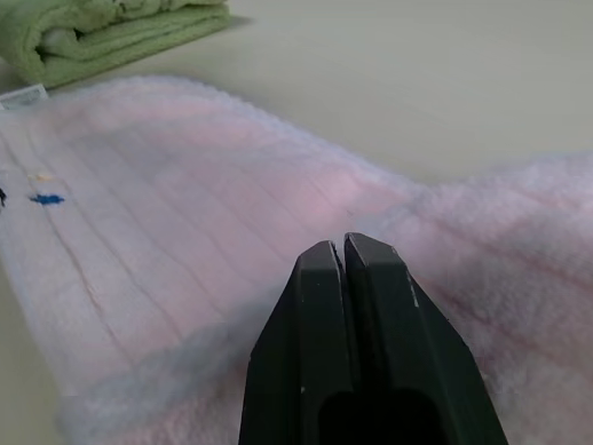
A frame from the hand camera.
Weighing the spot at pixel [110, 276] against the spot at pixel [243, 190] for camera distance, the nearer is the spot at pixel [110, 276].
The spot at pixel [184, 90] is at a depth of 23.0cm.
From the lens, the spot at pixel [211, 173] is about 16.6cm away.
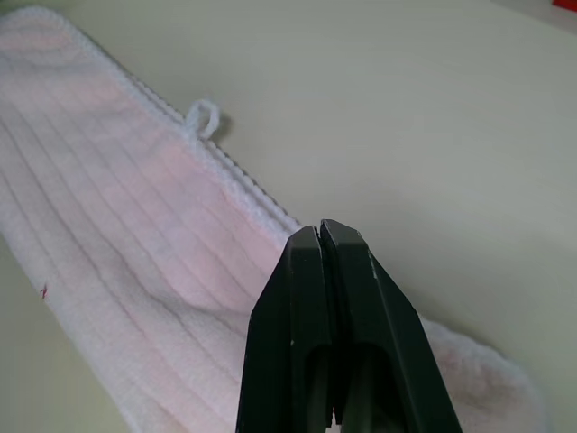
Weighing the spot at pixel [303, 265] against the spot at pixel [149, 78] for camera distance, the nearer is the spot at pixel [303, 265].
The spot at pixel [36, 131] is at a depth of 24.7cm.
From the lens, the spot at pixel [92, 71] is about 29.1cm away.
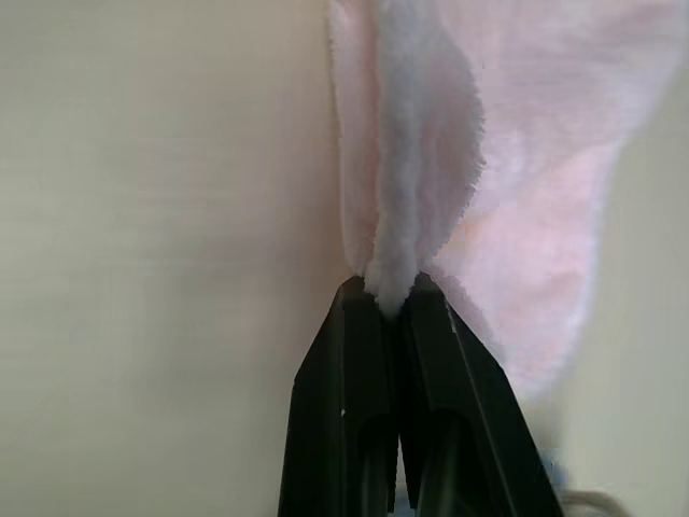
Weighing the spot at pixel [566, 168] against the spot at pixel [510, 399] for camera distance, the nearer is the spot at pixel [510, 399].
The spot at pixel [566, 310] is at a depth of 14.6cm.
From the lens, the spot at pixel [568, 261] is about 14.4cm away.
